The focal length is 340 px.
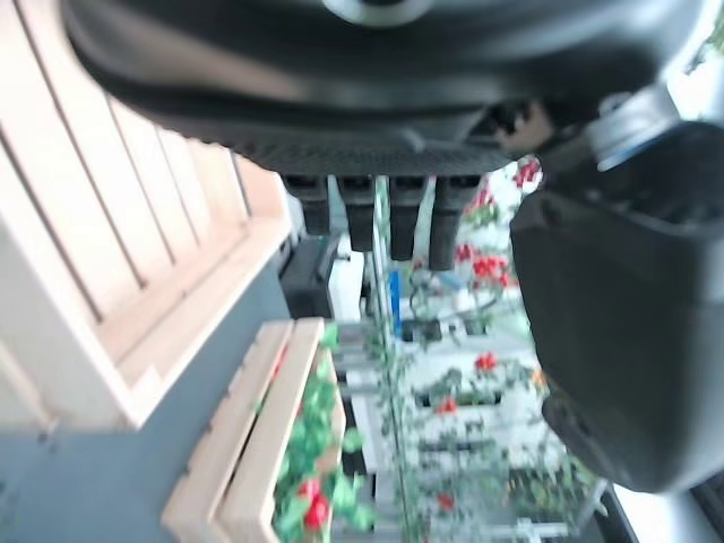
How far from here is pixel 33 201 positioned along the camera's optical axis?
0.289m

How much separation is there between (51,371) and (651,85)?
307 mm

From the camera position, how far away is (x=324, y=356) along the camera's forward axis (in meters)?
0.744

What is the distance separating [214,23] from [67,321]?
0.753 feet

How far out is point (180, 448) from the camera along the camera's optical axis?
0.453 m

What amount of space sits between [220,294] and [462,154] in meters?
0.368

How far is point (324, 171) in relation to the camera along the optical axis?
2.96 inches

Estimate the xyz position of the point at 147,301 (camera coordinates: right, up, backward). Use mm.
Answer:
(-253, -23, -380)

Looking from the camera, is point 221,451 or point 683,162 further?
point 221,451

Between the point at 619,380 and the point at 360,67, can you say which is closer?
the point at 360,67

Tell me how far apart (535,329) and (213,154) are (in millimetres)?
535

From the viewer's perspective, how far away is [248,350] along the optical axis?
0.654m

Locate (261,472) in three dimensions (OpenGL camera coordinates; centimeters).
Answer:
(-15.9, -26.1, -46.9)

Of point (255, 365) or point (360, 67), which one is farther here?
point (255, 365)

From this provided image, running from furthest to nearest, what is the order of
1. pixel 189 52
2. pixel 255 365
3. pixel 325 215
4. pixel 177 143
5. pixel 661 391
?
pixel 255 365, pixel 177 143, pixel 325 215, pixel 661 391, pixel 189 52

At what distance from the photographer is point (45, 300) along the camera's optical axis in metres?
0.191

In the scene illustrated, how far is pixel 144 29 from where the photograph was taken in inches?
1.69

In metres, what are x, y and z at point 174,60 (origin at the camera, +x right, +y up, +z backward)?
(-0.027, 0.029, -0.045)

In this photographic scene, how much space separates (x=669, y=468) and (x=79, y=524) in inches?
17.71

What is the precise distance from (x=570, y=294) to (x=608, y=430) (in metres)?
0.036

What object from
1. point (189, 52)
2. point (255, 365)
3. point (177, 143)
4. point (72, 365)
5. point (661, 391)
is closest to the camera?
point (189, 52)

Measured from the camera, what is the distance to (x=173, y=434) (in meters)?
0.444

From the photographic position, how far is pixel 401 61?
0.046m
